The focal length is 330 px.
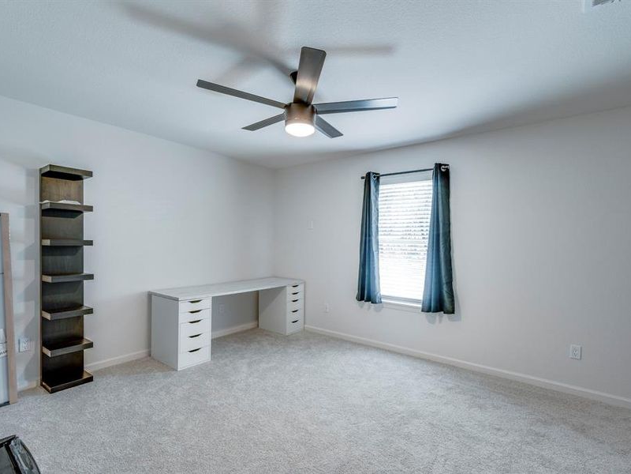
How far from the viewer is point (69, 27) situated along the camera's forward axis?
1.80 metres

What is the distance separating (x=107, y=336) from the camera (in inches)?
130

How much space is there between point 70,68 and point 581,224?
159 inches

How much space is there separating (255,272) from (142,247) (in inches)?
65.6

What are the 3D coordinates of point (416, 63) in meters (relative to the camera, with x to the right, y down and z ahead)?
(0.63, -1.08, 2.03)

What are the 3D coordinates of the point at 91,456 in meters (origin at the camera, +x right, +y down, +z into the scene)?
(-1.31, 1.28, 1.97)

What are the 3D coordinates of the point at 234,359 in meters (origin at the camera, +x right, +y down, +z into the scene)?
(-0.85, 1.29, 3.49)

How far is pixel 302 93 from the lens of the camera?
2004 millimetres

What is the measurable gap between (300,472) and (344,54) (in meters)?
2.41

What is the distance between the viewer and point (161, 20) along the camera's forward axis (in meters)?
1.72

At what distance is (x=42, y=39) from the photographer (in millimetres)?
1914

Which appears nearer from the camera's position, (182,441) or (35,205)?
(182,441)

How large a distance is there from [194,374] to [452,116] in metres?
3.33

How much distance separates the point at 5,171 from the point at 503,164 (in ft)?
14.2

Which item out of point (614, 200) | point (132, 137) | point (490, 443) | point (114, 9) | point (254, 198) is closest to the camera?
point (114, 9)

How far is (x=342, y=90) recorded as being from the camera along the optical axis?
2.39m

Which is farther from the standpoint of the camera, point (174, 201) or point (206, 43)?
point (174, 201)

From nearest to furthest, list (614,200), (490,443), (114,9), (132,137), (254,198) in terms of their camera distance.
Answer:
(114,9), (490,443), (614,200), (132,137), (254,198)

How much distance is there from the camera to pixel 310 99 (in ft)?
6.78

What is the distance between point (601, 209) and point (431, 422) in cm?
221

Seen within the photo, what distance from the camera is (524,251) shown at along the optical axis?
299 cm

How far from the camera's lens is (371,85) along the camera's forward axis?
2.32 metres
